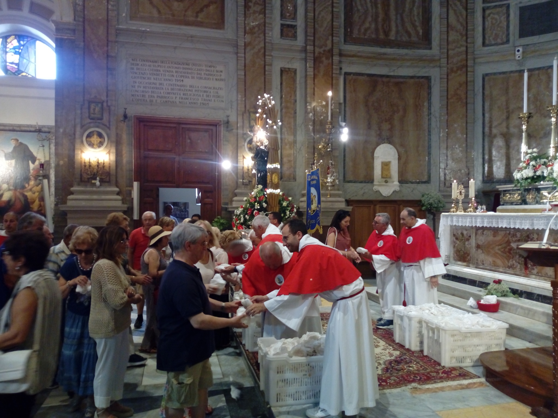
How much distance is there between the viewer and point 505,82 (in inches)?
470

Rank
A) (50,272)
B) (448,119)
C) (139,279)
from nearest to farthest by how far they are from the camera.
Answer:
(50,272) < (139,279) < (448,119)

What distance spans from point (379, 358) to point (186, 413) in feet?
8.96

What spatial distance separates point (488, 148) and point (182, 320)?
11952mm

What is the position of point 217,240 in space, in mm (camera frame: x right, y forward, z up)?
(-844, 5590, -442)

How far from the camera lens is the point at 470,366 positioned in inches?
183

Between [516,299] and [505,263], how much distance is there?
102cm

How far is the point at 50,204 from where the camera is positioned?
11.6m

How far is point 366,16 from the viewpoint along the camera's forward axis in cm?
1220

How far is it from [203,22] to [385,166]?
6585 mm

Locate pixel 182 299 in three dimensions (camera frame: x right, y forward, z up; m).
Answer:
(-0.61, 2.56, -0.57)

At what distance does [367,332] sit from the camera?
3355 millimetres

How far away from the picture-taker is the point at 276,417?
3.41 meters

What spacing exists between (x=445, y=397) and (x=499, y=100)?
10.7m

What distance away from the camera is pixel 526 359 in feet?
14.0

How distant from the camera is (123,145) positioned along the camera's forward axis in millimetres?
10461

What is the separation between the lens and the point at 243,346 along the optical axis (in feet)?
17.5

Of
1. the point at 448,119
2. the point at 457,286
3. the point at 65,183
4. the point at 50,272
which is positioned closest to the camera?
the point at 50,272

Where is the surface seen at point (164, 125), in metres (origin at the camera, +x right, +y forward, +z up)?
(-3.05, 10.84, 2.23)

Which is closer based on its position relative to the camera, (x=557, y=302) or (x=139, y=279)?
(x=557, y=302)

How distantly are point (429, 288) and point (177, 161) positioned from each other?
7.52m

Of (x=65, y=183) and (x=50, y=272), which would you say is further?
(x=65, y=183)

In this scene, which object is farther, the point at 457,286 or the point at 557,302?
the point at 457,286
